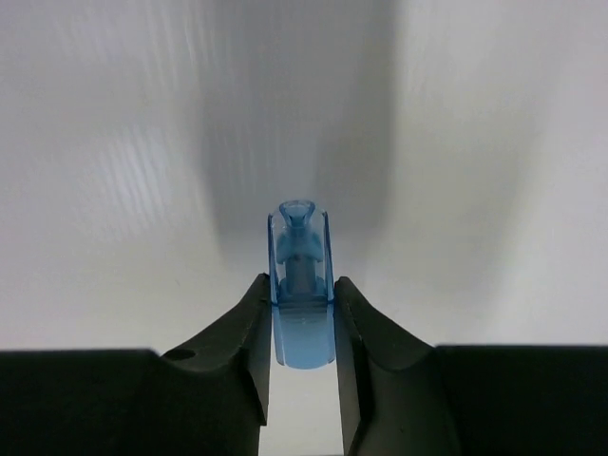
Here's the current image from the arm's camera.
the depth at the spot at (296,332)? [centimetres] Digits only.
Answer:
13.7
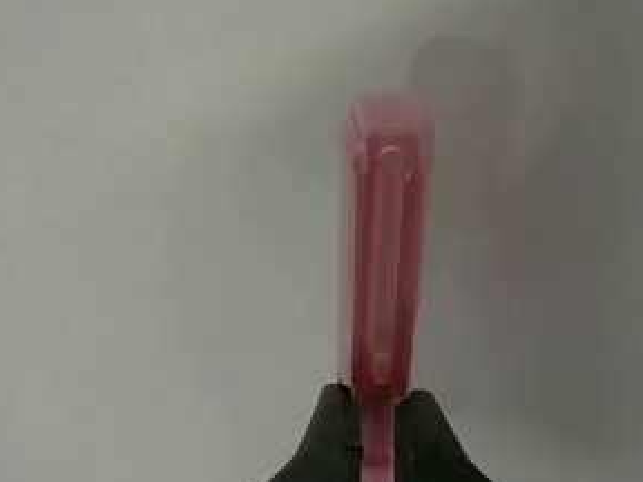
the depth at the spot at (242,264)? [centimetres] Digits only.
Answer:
21.2
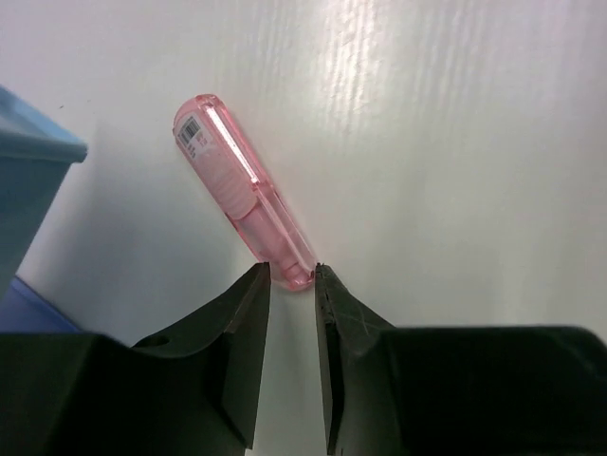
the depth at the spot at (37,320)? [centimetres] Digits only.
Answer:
16.8
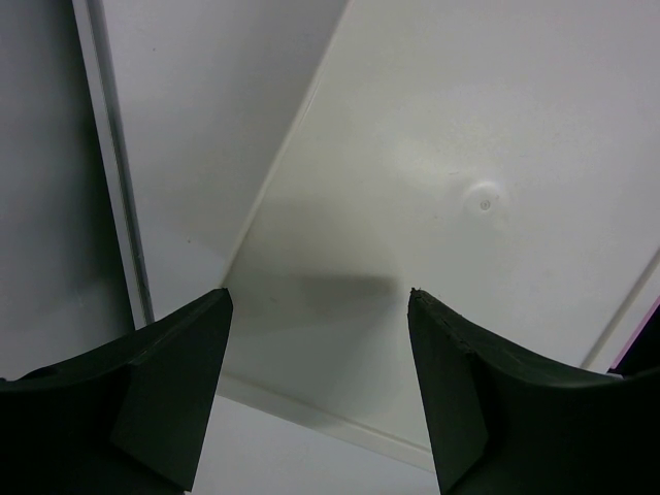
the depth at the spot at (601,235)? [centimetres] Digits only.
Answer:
16.3
